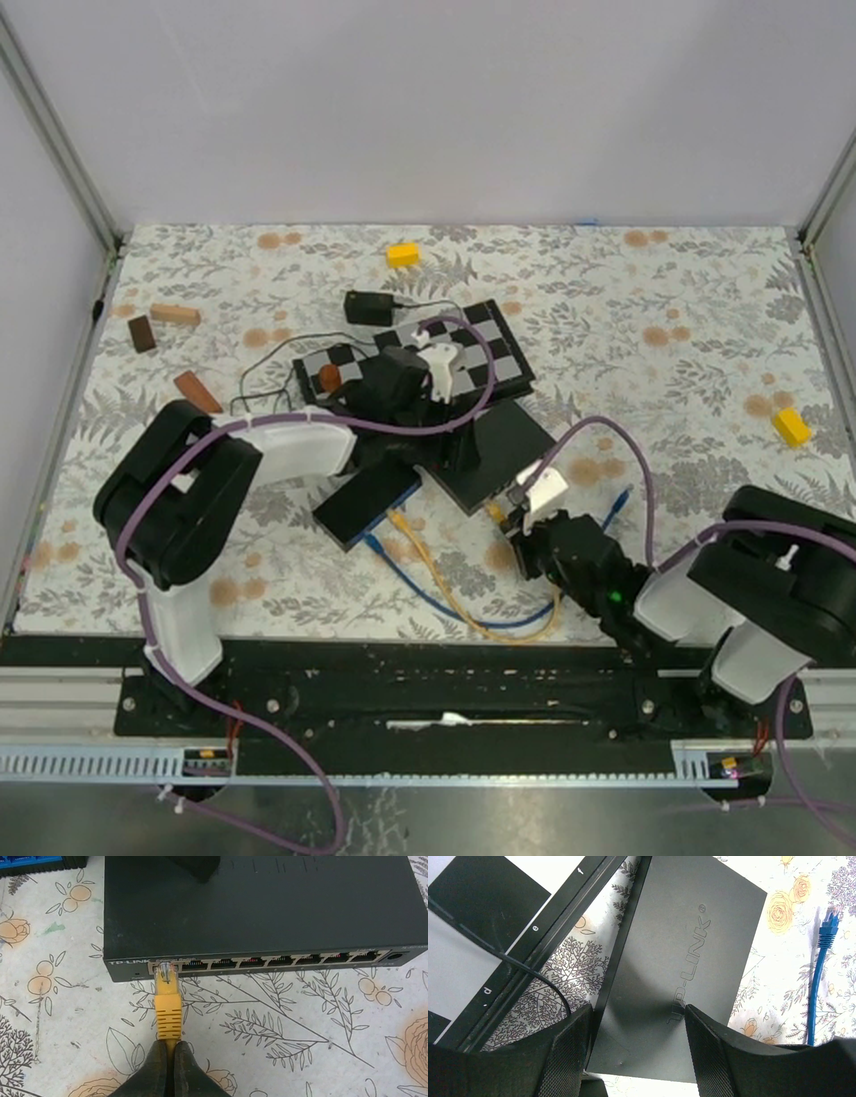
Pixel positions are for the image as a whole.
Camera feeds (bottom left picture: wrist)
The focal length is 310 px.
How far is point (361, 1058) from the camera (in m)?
0.15
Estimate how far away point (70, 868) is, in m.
0.18
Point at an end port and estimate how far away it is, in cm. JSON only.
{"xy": [163, 968], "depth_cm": 14.6}
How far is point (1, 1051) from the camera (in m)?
0.15
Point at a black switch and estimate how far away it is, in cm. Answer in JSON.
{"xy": [266, 907], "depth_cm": 15.1}
